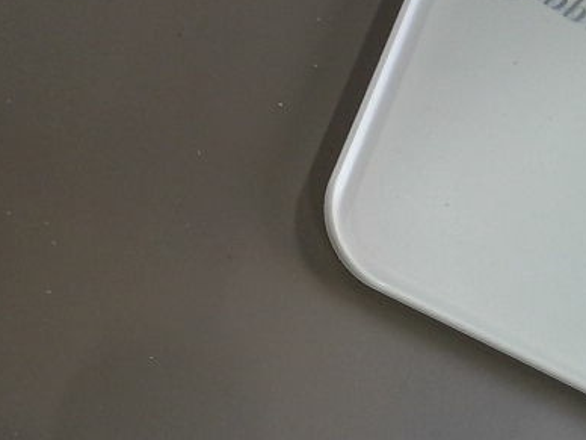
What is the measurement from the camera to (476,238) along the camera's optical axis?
316 mm

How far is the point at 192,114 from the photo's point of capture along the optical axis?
0.287 metres

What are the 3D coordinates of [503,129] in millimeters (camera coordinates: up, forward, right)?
(40, 332, 95)

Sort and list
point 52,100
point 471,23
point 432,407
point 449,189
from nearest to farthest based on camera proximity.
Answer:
point 52,100
point 432,407
point 449,189
point 471,23

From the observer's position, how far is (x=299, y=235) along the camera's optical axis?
29.0cm

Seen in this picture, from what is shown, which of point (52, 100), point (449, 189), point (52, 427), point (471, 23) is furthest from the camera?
point (471, 23)

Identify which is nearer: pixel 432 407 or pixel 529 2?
pixel 432 407

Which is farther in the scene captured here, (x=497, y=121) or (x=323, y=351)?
(x=497, y=121)

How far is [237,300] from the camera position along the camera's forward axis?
0.276 metres

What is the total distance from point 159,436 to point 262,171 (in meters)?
0.113

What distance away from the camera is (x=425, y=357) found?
0.297 m

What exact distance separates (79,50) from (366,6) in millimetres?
128

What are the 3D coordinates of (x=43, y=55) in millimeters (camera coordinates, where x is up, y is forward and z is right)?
(64, 272, -97)

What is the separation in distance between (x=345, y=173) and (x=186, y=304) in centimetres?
8.5

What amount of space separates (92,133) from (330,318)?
12.0 centimetres

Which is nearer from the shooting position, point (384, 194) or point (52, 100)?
point (52, 100)

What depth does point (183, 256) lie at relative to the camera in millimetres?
273

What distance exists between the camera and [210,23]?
29.8 centimetres

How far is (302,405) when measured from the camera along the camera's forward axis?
276 millimetres

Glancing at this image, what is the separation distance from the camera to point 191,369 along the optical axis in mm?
264

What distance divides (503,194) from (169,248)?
0.153 meters

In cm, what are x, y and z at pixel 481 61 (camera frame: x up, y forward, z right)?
(7.2, 33.5, 8.5)

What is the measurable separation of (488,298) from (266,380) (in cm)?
10.6
